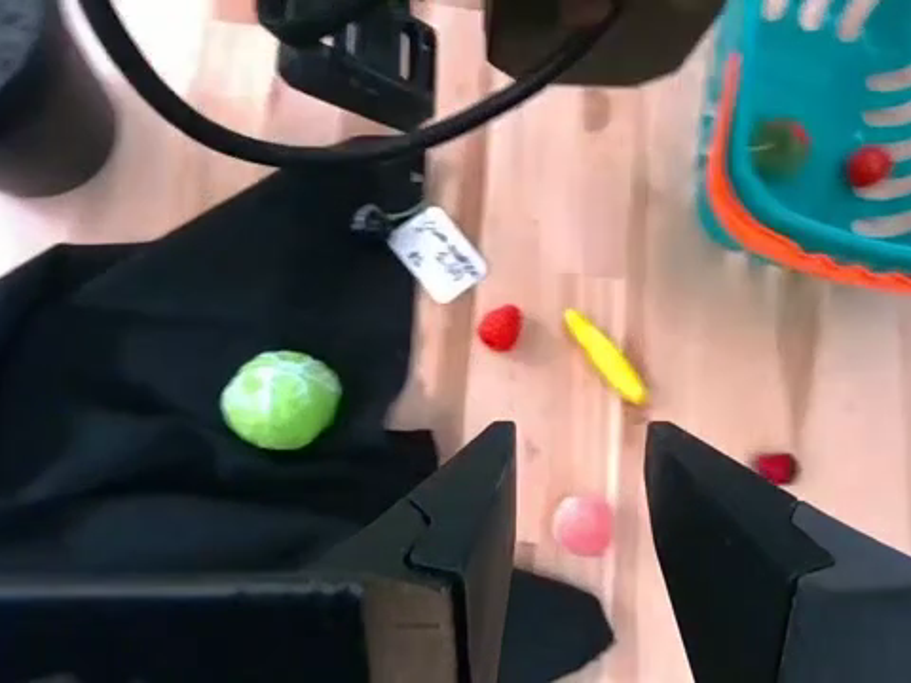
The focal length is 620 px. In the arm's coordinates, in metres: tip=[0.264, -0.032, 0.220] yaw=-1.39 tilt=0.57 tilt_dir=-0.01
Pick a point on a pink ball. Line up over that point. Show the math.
Pink ball: at (583, 520)
Going straight down, the gripper lands at: (505, 470)
Error right in the image ~ 0.041 m
Error up in the image ~ -0.027 m
Image right, in the arm's axes = (cos(yaw), sin(yaw)) = (cos(-1.39), sin(-1.39)) = (0.180, -0.984)
Image up, in the arm's axes = (-sin(yaw), cos(yaw)) = (0.984, 0.180)
Move = error right * image right + error up * image up = 0.041 * (0.180, -0.984) + (-0.027) * (0.984, 0.180) = (-0.019, -0.045) m
Goal = tip + move = (0.264, -0.032) + (-0.019, -0.045) = (0.245, -0.077) m
Distance to move = sqrt((-0.019)**2 + (-0.045)**2) = 0.049 m
Already lined up (within 0.02 m)? 0.049 >= 0.02, so no
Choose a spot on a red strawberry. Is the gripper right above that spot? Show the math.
Red strawberry: at (500, 329)
Going straight down, the gripper lands at: (505, 470)
Error right in the image ~ -0.005 m
Error up in the image ~ 0.075 m
Image right, in the arm's axes = (cos(yaw), sin(yaw)) = (cos(-1.39), sin(-1.39)) = (0.180, -0.984)
Image up, in the arm's axes = (-sin(yaw), cos(yaw)) = (0.984, 0.180)
Move = error right * image right + error up * image up = -0.005 * (0.180, -0.984) + 0.075 * (0.984, 0.180) = (0.073, 0.018) m
Goal = tip + move = (0.264, -0.032) + (0.073, 0.018) = (0.337, -0.014) m
Distance to move = sqrt(0.073**2 + 0.018**2) = 0.075 m
Lined up (within 0.02 m)? 0.075 >= 0.02, so no
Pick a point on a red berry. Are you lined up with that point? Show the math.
Red berry: at (870, 164)
Going straight down, the gripper lands at: (505, 470)
Error right in the image ~ 0.223 m
Error up in the image ~ 0.184 m
Image right, in the arm's axes = (cos(yaw), sin(yaw)) = (cos(-1.39), sin(-1.39)) = (0.180, -0.984)
Image up, in the arm's axes = (-sin(yaw), cos(yaw)) = (0.984, 0.180)
Move = error right * image right + error up * image up = 0.223 * (0.180, -0.984) + 0.184 * (0.984, 0.180) = (0.221, -0.186) m
Goal = tip + move = (0.264, -0.032) + (0.221, -0.186) = (0.485, -0.218) m
Distance to move = sqrt(0.221**2 + (-0.186)**2) = 0.289 m
Lined up (within 0.02 m)? 0.289 >= 0.02, so no
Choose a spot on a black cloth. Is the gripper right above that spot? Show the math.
Black cloth: at (95, 477)
Going straight down, the gripper lands at: (505, 470)
Error right in the image ~ -0.190 m
Error up in the image ~ -0.004 m
Image right, in the arm's axes = (cos(yaw), sin(yaw)) = (cos(-1.39), sin(-1.39)) = (0.180, -0.984)
Image up, in the arm's axes = (-sin(yaw), cos(yaw)) = (0.984, 0.180)
Move = error right * image right + error up * image up = -0.190 * (0.180, -0.984) + (-0.004) * (0.984, 0.180) = (-0.038, 0.186) m
Goal = tip + move = (0.264, -0.032) + (-0.038, 0.186) = (0.226, 0.154) m
Distance to move = sqrt((-0.038)**2 + 0.186**2) = 0.190 m
Lined up (within 0.02 m)? 0.190 >= 0.02, so no
